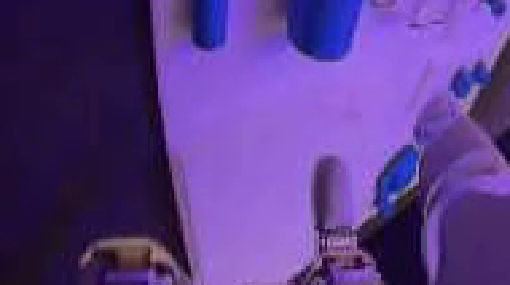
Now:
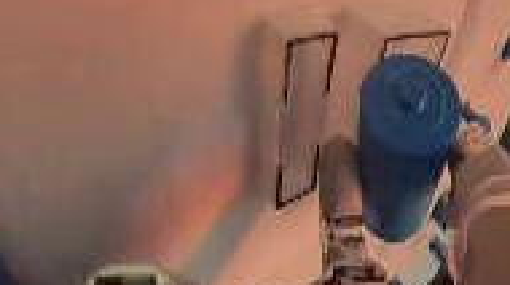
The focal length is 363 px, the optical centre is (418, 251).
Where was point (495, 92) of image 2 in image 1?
out of view
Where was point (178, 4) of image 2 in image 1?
out of view
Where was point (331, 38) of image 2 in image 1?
out of view
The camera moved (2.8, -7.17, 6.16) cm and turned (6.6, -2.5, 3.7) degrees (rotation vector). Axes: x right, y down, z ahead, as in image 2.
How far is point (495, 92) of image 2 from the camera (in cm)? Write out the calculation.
In image 1: out of view, so can't triangulate
Depth ≈ 26.1 cm
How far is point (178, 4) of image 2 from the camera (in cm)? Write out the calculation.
In image 1: out of view, so can't triangulate
Depth ≈ 7.0 cm
